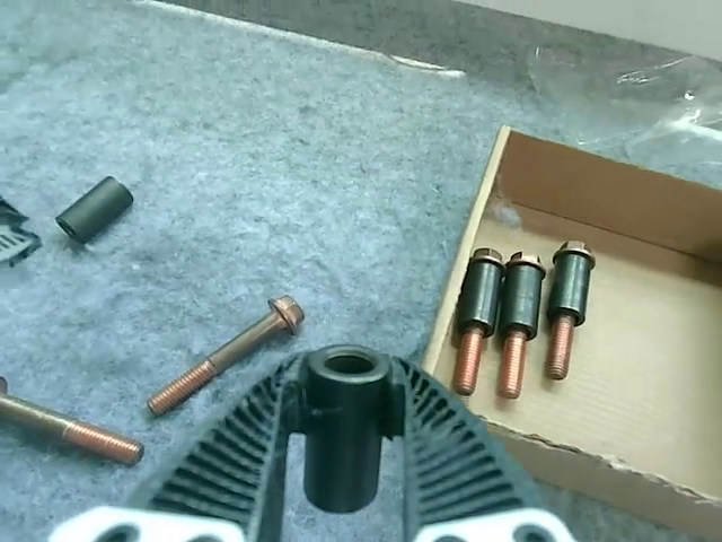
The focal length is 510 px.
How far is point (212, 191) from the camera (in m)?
0.28
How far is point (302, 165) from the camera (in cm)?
30.1
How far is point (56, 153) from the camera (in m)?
0.29
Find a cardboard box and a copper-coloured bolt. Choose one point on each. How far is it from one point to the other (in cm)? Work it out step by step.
Cardboard box: at (625, 434), depth: about 22.2 cm
Copper-coloured bolt: at (477, 307), depth: about 23.3 cm
Difference across the image: about 8.2 cm
Depth difference = 23.3 - 22.2 = 1.1 cm
Distance = sqrt(difference across the image^2 + depth difference^2) = sqrt(8.2^2 + 1.1^2) = 8.3 cm
